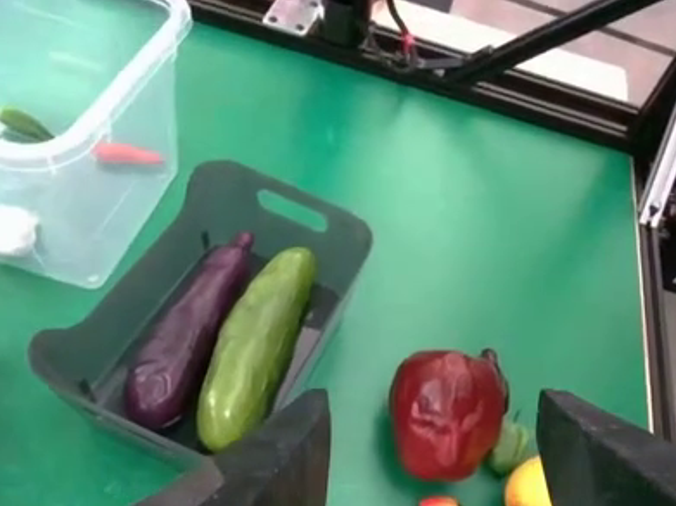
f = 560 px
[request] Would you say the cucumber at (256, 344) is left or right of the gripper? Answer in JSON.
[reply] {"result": "left"}
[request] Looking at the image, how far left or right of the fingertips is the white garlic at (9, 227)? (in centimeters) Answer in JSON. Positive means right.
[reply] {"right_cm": -25.3}
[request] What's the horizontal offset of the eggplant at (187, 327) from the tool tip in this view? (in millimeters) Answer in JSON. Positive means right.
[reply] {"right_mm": -142}
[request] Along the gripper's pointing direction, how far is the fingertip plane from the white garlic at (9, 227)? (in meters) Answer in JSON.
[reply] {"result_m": 0.258}
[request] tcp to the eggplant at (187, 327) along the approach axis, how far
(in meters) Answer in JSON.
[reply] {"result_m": 0.247}
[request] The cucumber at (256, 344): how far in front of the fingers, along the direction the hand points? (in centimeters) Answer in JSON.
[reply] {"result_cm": 24.0}
